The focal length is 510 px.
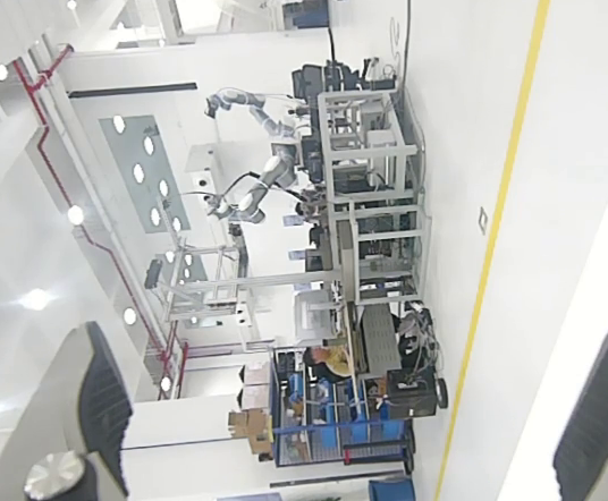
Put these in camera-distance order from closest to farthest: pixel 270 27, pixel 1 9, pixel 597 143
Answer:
pixel 597 143
pixel 1 9
pixel 270 27

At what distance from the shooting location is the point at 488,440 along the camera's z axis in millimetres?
2934

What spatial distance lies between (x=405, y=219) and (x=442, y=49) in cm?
151.8

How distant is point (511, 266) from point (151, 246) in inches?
222.78

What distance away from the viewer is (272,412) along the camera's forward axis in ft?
18.549

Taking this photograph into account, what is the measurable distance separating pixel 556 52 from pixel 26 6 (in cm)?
480.3

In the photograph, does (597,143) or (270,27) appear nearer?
(597,143)

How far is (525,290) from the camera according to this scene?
2.251 m

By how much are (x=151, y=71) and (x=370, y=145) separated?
3558 millimetres

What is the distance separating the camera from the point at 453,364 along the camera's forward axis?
3743 millimetres

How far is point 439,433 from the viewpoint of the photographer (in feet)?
13.965

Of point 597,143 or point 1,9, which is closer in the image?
point 597,143

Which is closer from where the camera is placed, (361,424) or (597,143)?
(597,143)

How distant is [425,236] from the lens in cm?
434.7

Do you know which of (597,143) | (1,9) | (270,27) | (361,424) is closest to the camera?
(597,143)

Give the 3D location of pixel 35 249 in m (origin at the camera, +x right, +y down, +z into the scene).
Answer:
(-2.945, 0.039, 5.927)

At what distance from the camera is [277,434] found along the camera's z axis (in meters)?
5.528

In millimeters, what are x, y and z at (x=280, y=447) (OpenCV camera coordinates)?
(-235, 2269, 5625)

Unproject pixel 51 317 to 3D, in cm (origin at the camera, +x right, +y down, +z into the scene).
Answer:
(-284.9, 81.7, 600.9)

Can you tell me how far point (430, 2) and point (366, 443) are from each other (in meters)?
4.420

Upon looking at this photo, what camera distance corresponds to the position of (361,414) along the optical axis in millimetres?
5290

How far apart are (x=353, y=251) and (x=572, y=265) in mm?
2550

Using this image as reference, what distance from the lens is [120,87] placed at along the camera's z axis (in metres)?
6.659
